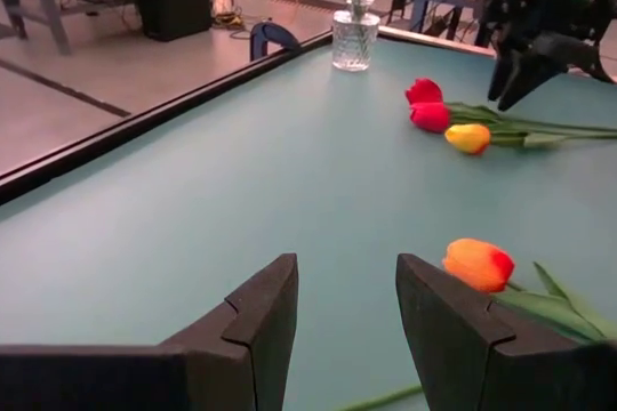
Q: In this picture, the orange tulip at (477,262) is left of the gripper or right?
A: right
Q: How much lateral travel brings the tool tip in line with the leaf at (547,307), in inches?
A: right 5.8 inches
Q: How far past the fingertips, in the pointing direction, is the orange tulip at (477,262), in inches?
A: 4.9 inches
Q: Give the along-axis distance from the fingertip plane to the leaf at (547,307). [inches]
A: 4.6 inches
